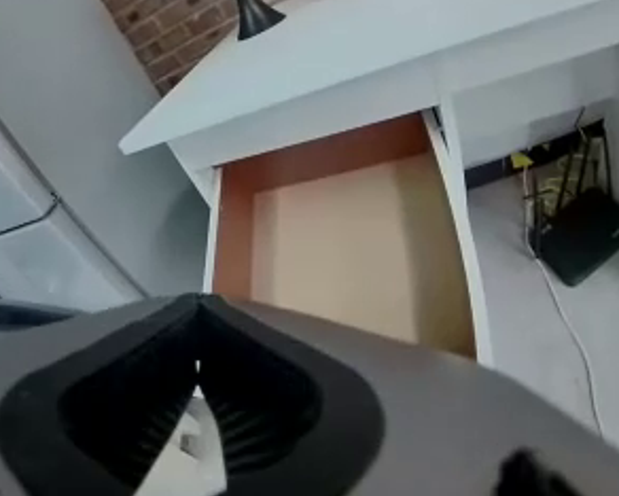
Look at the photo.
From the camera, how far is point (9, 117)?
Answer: 326 millimeters
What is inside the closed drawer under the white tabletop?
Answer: The drawer under the white tabletop is actually open, and it looks empty.
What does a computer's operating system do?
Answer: It manages the computer's hardware and lets other programs run on it.
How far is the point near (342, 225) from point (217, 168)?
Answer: 193 millimeters
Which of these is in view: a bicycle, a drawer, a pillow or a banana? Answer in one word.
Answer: Drawer
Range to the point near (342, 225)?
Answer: 464 millimeters
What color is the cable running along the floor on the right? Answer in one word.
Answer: White
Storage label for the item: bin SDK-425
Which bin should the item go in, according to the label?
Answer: Bin SDK-425
